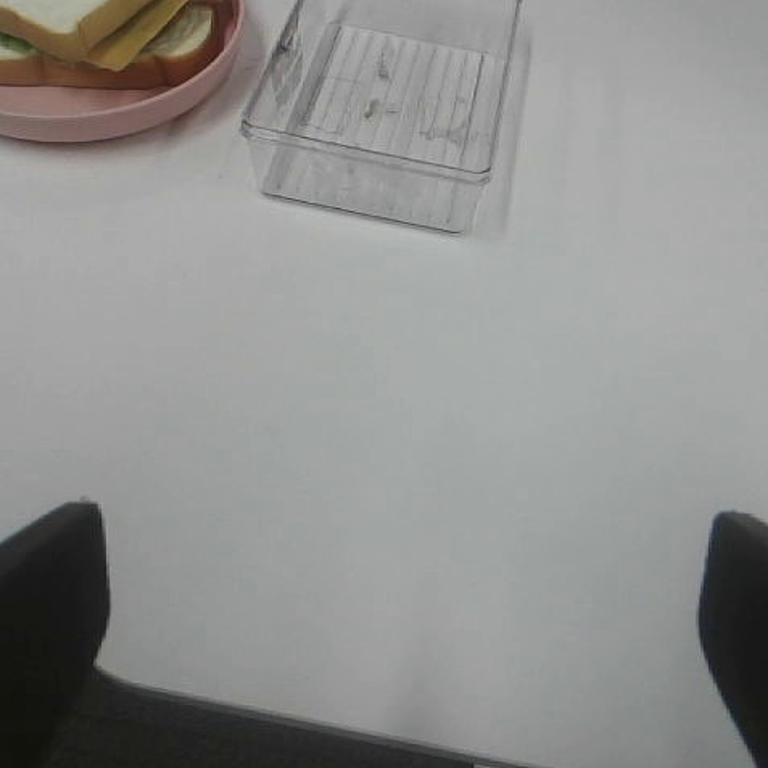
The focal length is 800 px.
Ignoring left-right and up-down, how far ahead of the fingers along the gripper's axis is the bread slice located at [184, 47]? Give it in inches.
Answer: That'd be 16.2in.
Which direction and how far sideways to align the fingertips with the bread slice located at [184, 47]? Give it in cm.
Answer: 12.5cm to the left.
